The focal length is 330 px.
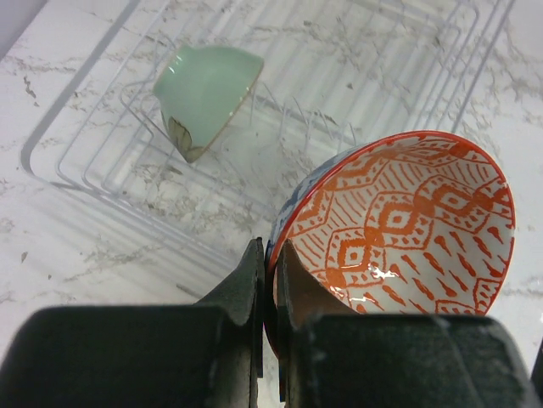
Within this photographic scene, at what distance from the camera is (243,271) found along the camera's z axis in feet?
0.340

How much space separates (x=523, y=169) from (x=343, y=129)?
214mm

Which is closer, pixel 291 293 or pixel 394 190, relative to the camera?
pixel 291 293

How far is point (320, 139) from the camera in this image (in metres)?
0.388

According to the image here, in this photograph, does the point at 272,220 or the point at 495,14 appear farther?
the point at 495,14

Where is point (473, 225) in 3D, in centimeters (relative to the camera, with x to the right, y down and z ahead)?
(9.3, 1.0, 15.5)

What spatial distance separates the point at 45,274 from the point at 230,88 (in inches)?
11.21

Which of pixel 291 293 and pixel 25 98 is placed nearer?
pixel 291 293

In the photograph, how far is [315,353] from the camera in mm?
33

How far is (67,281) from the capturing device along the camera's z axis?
13.91 inches

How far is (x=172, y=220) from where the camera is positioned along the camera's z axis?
1.206 ft

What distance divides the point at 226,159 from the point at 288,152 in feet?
0.235

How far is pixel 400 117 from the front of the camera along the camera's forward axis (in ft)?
1.290

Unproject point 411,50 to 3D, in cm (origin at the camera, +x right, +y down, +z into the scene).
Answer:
(17.0, -19.3, 41.3)

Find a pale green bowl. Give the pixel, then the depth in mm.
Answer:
(204, 98), 269 mm

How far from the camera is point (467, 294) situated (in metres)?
0.158

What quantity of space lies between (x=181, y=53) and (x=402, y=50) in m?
0.281

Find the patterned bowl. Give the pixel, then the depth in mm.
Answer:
(399,221), 170 mm

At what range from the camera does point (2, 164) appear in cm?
38.2
